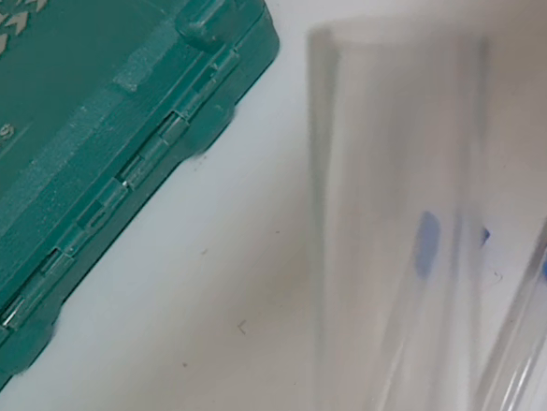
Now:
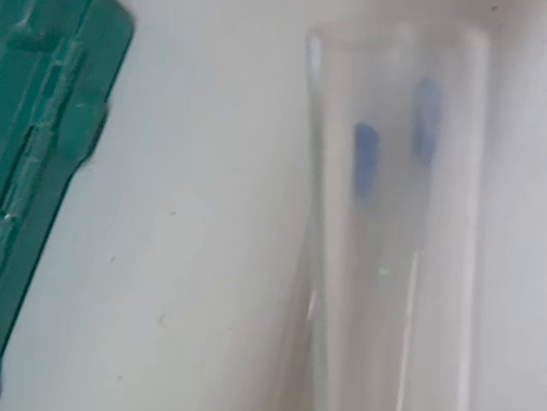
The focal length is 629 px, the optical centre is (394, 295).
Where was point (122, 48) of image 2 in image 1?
[262, 68]
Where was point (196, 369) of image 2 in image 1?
[266, 382]
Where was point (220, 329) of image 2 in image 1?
[299, 353]
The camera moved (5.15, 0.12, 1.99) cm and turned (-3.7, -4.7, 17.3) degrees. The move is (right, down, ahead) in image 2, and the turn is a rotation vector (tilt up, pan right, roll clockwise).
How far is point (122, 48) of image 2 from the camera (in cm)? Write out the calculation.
Same point in image 1: (262, 68)
Lens distortion: small, but non-square pixels can throw off triangulation
Estimated depth ≈ 27.4 cm
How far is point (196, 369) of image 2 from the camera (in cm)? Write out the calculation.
Same point in image 1: (266, 382)
Lens distortion: small, but non-square pixels can throw off triangulation
Estimated depth ≈ 22.9 cm
